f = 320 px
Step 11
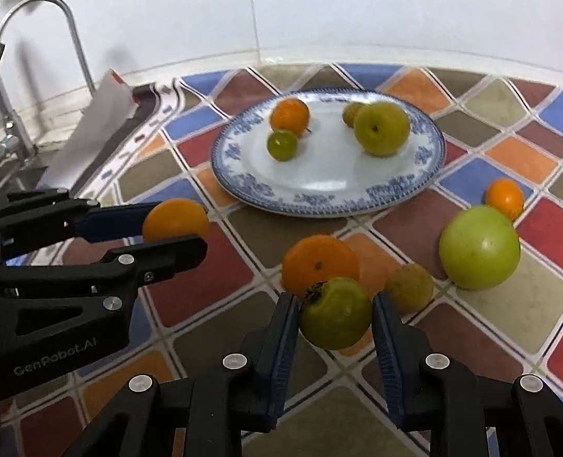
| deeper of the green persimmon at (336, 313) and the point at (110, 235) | point at (110, 235) |
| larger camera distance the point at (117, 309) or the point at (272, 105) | point at (272, 105) |
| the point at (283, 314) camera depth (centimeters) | 10.4 |
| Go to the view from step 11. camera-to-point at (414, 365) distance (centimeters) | 7.4 |
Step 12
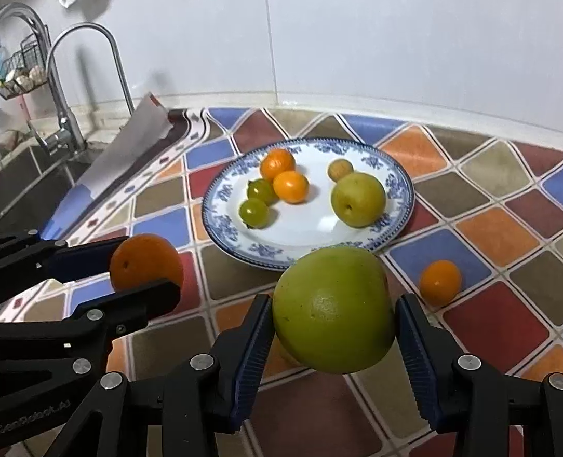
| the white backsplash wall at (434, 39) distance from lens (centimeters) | 29.3 |
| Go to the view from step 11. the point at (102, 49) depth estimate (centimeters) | 40.4 |
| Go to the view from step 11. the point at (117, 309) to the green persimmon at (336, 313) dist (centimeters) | 7.6 |
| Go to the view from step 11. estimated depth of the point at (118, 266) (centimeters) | 11.3 |
